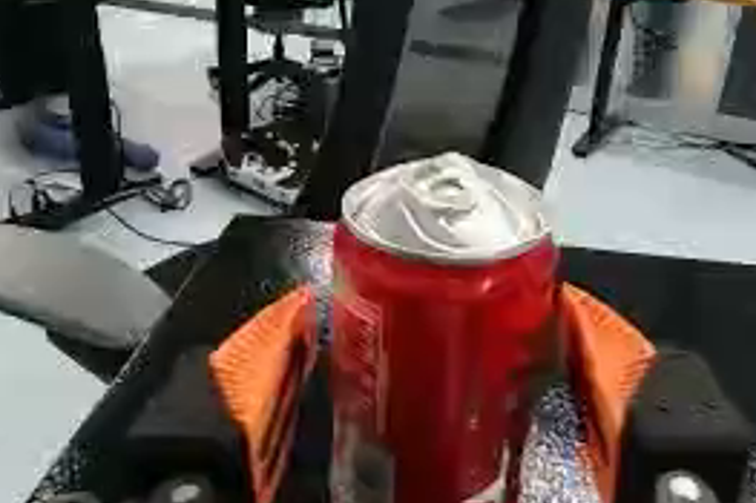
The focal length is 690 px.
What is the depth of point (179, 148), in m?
2.542
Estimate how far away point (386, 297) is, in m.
0.152
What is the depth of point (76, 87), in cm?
182.5
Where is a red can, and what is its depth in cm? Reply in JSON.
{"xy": [444, 251], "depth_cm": 15.1}
